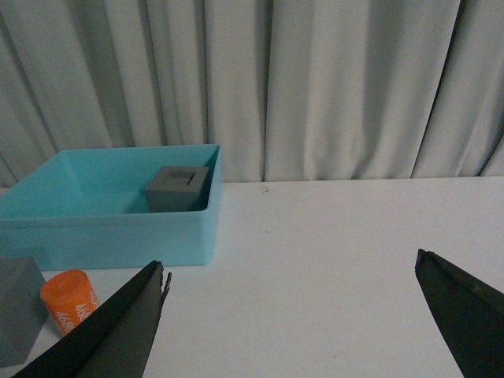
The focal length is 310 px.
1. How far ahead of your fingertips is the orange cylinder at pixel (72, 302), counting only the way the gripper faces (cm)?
Estimated 15.1 cm.
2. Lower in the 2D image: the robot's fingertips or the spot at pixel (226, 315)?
The spot at pixel (226, 315) is lower in the 2D image.
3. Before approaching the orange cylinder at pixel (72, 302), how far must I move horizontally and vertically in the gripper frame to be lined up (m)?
It's 0.200 m to the left and 0.197 m down in the gripper's frame.
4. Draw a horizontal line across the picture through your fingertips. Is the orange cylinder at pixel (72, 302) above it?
No.
